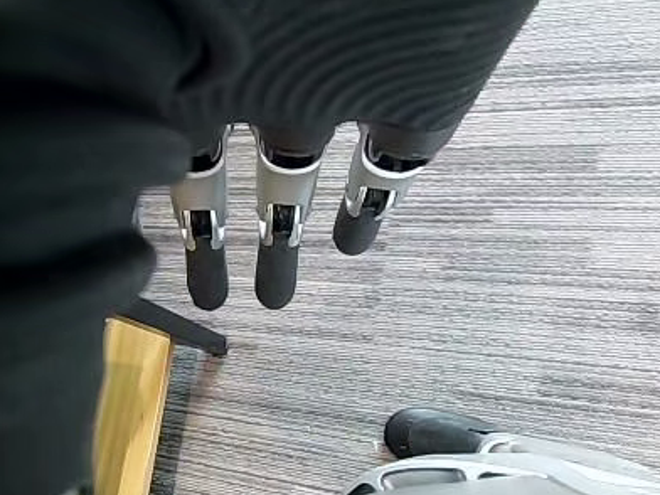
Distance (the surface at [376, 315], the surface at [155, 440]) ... 28.0 centimetres.
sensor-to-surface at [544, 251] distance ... 56.7 centimetres.
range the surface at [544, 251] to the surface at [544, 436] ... 18.6 centimetres.
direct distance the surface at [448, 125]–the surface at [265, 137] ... 3.9 centimetres.
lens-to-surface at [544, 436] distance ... 51.0 centimetres.
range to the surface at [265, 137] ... 12.0 centimetres.
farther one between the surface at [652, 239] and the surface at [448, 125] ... The surface at [652, 239].
